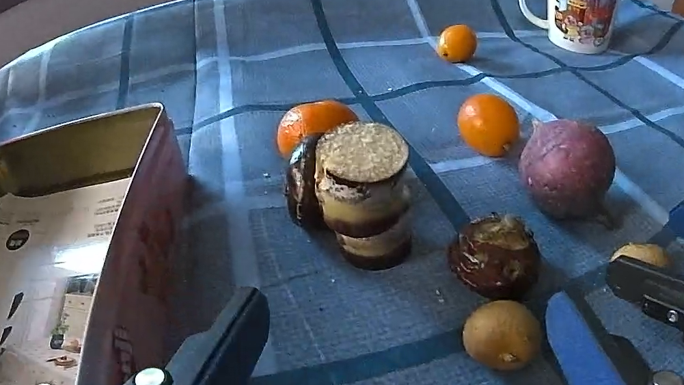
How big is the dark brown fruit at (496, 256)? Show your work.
Physical span ≈ 3.6 cm
Edge pixels: (467, 225), (528, 290)
Apparent span = √((528 - 467)² + (290 - 225)²) = 89 px
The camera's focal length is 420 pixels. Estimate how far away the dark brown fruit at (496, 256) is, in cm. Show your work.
Depth = focal length × physical span / apparent span = 420 × 3.6 / 89 = 17.0 cm
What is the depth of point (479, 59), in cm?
38.7
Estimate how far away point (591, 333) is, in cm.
8.5
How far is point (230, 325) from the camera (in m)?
0.089
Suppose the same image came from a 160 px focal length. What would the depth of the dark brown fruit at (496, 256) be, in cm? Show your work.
Depth = focal length × physical span / apparent span = 160 × 3.6 / 89 = 6.5 cm
